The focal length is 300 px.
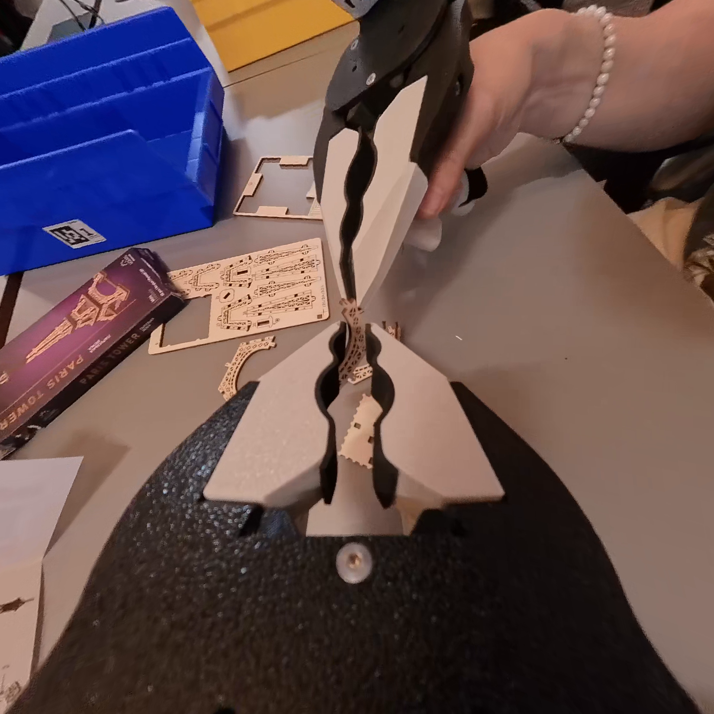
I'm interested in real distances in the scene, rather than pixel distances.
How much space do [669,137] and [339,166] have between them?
0.852ft

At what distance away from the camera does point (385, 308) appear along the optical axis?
24.6 centimetres

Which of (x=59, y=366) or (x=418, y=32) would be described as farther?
(x=59, y=366)

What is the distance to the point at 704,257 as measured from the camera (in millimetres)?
223

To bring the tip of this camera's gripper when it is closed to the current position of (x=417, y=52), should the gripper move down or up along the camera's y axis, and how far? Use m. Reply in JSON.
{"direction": "up", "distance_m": 0.122}

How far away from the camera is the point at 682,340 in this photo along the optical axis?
19.9cm

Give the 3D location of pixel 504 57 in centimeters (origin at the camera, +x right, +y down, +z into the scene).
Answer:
(7.8, -15.9, 15.9)

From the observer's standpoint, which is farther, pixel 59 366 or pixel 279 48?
pixel 279 48

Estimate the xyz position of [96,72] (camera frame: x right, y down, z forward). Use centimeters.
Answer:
(-29.3, -31.9, 33.6)

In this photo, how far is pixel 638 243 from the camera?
9.10 inches

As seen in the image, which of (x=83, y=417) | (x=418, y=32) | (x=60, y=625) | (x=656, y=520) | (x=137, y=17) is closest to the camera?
(x=418, y=32)

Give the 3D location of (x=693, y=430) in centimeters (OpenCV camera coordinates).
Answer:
(20.1, 4.4, 17.9)

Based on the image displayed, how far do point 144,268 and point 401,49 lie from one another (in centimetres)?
27.2

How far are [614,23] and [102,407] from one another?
442 mm

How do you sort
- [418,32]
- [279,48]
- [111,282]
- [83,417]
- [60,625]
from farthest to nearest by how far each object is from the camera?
1. [279,48]
2. [111,282]
3. [83,417]
4. [60,625]
5. [418,32]

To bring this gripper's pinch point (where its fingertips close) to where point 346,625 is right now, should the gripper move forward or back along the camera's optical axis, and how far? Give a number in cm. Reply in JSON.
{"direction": "back", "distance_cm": 10.9}

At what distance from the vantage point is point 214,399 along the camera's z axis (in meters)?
0.240

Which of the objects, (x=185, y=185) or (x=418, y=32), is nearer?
(x=418, y=32)

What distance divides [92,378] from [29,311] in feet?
0.472

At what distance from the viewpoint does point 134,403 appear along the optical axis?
9.85 inches

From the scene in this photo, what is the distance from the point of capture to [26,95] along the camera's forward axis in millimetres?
345

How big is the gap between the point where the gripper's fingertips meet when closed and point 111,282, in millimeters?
274

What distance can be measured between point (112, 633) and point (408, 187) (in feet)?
0.502

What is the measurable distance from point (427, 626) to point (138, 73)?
0.535 meters

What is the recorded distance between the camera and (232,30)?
41.5cm

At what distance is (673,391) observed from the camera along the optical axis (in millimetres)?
189

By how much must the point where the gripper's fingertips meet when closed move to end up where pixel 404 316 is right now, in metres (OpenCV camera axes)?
(0.038, -0.018, 0.088)
